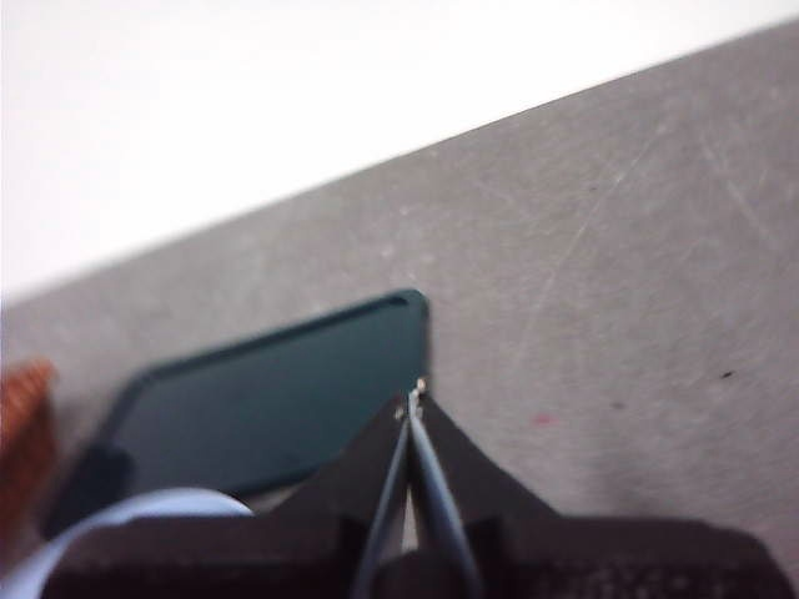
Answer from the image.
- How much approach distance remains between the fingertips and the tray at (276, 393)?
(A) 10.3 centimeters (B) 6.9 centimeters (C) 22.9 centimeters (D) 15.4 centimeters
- C
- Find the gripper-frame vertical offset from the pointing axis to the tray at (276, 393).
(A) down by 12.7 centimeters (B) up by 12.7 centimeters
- A
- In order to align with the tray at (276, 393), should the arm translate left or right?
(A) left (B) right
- A
